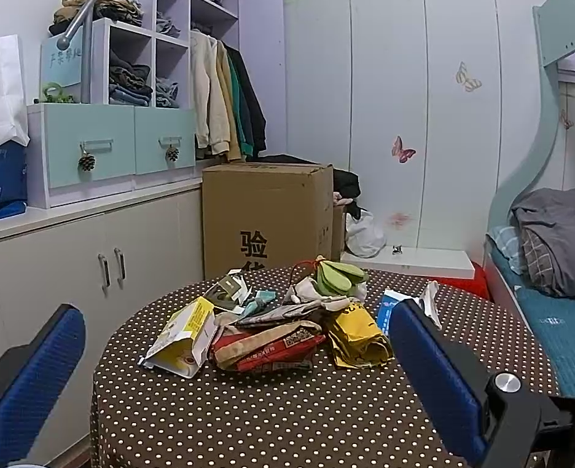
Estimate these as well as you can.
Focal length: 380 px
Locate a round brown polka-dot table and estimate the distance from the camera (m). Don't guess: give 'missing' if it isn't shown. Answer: column 285, row 451, 0.284 m
